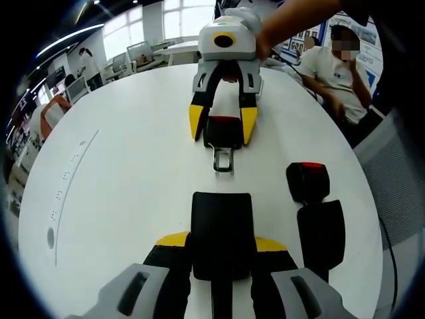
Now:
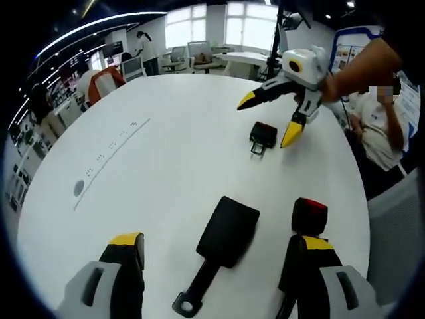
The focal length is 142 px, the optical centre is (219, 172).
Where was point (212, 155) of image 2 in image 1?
[171, 146]
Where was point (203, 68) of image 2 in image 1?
[146, 68]
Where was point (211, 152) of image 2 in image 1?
[169, 143]
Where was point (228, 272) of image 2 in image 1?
[242, 279]
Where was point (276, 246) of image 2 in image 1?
[284, 228]
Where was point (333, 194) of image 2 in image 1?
[320, 149]
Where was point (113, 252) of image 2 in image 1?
on the gripper
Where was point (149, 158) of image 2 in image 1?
[104, 174]
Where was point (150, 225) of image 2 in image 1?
[128, 256]
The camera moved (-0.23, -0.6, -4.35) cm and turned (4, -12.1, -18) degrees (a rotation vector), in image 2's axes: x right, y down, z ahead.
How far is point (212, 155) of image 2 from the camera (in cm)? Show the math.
In image 1: (171, 146)
Lens distortion: small
Corrected for the turn = (171, 146) rotated by (-4, 12.1, 18) degrees = (211, 149)
Parallax in y = 149 - 155 = -6 px, too small to triangulate
Depth ≈ 24.4 cm
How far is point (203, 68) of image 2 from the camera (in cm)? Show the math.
In image 1: (146, 68)
Lens distortion: too large to triangulate
Depth ≈ 240.5 cm
